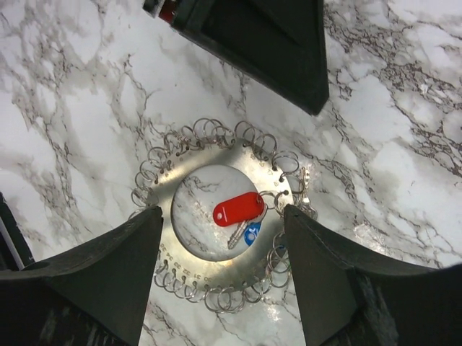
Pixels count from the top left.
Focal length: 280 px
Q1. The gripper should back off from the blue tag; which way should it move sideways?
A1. Left

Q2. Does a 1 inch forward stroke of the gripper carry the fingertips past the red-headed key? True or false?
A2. False

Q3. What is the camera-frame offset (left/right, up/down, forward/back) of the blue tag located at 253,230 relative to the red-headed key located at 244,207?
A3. Right 0.3 inches, down 0.8 inches, forward 0.1 inches

